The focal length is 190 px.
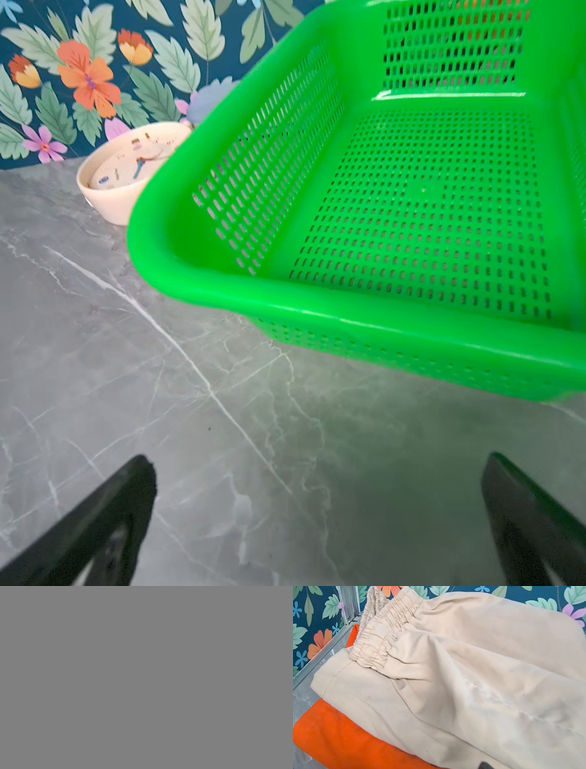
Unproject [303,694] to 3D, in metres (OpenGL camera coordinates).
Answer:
(-0.191, -0.024, -0.223)

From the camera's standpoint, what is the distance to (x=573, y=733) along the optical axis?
0.172 metres

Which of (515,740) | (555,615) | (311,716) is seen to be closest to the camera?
(515,740)

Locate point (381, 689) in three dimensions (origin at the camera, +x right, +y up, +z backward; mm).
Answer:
(-63, -12, -192)

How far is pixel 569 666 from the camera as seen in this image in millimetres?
234

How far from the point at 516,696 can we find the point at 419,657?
0.096 m

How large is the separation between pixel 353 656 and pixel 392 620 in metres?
0.078

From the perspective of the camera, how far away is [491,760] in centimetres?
15.8

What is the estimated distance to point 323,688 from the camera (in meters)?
0.172

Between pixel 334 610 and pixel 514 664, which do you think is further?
pixel 334 610

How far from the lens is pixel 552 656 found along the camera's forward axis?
0.240 m

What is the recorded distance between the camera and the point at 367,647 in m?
0.197

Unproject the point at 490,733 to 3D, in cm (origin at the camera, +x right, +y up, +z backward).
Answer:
(3.5, -3.9, -15.6)

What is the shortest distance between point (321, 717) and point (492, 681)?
0.186 m

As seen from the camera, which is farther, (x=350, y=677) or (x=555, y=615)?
(x=555, y=615)

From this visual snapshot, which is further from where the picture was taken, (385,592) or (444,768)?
(385,592)

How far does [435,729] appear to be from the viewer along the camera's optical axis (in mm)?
179

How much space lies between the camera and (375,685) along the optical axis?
0.627 feet

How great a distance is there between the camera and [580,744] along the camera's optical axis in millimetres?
168

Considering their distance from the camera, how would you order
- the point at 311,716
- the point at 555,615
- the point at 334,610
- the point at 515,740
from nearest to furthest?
the point at 515,740
the point at 311,716
the point at 555,615
the point at 334,610

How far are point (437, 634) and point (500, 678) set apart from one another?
0.106m

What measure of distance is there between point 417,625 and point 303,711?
19.3cm

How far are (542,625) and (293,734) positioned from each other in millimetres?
305
